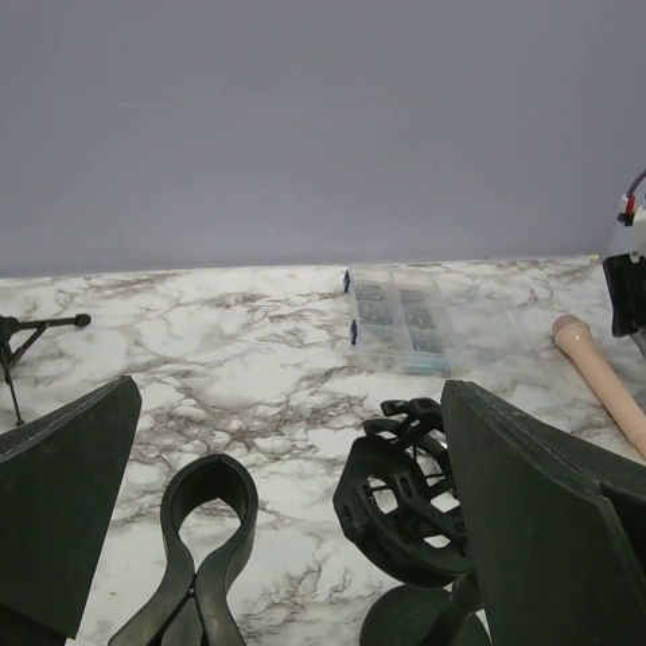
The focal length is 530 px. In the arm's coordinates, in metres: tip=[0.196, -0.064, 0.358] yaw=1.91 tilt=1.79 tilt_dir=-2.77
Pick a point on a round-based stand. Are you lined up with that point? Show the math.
Round-based stand: at (403, 615)
Going straight down, the gripper lands: below the picture
Error right in the picture ≈ 0.123 m
Error up in the picture ≈ 0.091 m
Picture right, in the arm's axes = (cos(yaw), sin(yaw)) = (cos(1.91), sin(1.91)) = (-0.333, 0.943)
Picture up, in the arm's axes = (-sin(yaw), cos(yaw)) = (-0.943, -0.333)
Move = error right × picture right + error up × picture up = 0.123 × (-0.333, 0.943) + 0.091 × (-0.943, -0.333) = (-0.127, 0.086) m
New position = tip + move = (0.196, -0.064) + (-0.127, 0.086) = (0.069, 0.022) m
Length of the move = √((-0.127)² + 0.086²) = 0.153 m
Lined up (within 0.02 m)? 0.153 ≥ 0.02, so no
